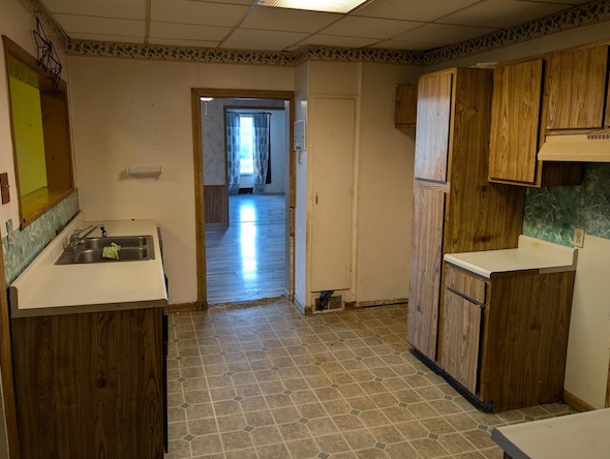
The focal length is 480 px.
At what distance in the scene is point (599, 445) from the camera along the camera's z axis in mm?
1158

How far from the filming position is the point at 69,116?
4005 mm

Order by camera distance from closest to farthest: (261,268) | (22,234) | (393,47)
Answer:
(22,234)
(393,47)
(261,268)

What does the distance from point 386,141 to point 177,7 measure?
2303 millimetres

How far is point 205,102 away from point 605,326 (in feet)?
23.8

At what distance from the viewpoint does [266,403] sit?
9.93 feet

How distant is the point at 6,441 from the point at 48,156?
2.55 m

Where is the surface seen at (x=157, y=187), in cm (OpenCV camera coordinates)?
(-135, -38, 438)

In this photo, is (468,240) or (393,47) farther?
(393,47)

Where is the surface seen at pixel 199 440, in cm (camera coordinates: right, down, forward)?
(-58, 116, 265)

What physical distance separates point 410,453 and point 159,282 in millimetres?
1601

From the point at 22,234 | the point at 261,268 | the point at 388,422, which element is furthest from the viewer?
the point at 261,268

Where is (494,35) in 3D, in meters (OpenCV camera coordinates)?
(1.40, -1.44, 3.54)

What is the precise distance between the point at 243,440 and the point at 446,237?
179 cm

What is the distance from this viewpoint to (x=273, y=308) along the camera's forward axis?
4691 mm

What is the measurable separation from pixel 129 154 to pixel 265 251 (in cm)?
306

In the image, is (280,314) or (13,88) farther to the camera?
(280,314)

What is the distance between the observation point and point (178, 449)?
8.46ft

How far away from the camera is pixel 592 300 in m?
2.87

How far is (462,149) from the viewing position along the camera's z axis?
312 cm

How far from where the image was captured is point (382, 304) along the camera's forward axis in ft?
15.7

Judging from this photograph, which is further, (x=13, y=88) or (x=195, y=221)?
(x=195, y=221)

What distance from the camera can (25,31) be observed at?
2.57 meters
